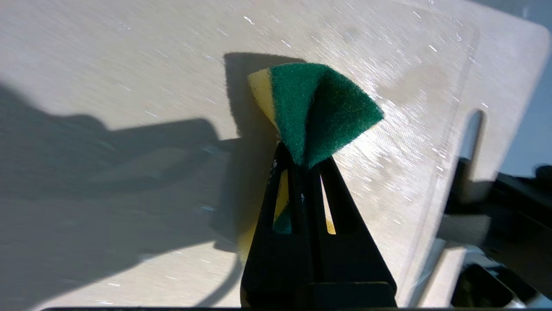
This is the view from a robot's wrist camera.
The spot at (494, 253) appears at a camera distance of 7.6 in.
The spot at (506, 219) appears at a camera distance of 7.3 in.
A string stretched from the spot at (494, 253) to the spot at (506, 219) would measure 1.0 in.
